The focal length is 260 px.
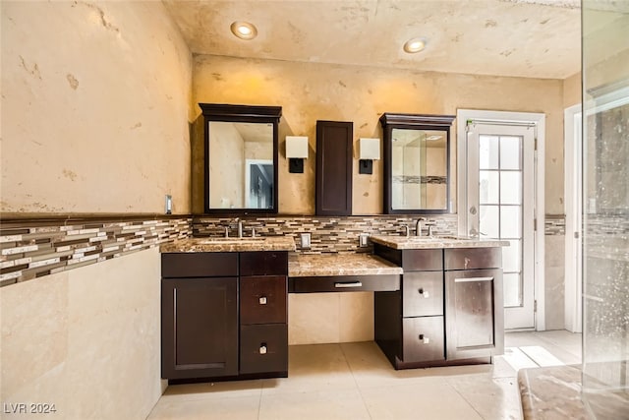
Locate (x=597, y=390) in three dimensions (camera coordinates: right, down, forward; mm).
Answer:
(689, 439, 634)

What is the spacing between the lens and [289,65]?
90.8 inches

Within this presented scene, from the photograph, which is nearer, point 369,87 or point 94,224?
point 94,224

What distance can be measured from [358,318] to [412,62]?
237cm

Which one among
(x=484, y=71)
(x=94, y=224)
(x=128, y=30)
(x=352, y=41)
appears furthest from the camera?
(x=484, y=71)

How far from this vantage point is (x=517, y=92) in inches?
102

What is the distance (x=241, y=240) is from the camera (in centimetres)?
208

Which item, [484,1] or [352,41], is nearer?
[484,1]

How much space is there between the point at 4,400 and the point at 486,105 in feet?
11.4

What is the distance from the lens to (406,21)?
1.83 metres

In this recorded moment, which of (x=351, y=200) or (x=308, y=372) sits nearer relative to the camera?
(x=308, y=372)

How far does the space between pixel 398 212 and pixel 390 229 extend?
0.17m

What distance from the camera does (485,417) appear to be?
1.48m

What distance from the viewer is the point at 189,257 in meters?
1.65

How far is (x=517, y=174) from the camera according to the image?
256cm

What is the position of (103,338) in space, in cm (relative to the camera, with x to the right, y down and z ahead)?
(-89, 54, 109)

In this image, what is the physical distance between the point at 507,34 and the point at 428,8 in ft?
2.58

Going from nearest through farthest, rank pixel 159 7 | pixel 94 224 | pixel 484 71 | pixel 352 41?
pixel 94 224, pixel 159 7, pixel 352 41, pixel 484 71

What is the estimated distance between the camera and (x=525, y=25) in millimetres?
1894

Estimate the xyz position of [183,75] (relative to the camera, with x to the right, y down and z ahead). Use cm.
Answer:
(-101, -104, 200)

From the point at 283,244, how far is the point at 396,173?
1.29 meters

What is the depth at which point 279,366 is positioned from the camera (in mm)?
1712

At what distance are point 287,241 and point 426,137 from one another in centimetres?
164
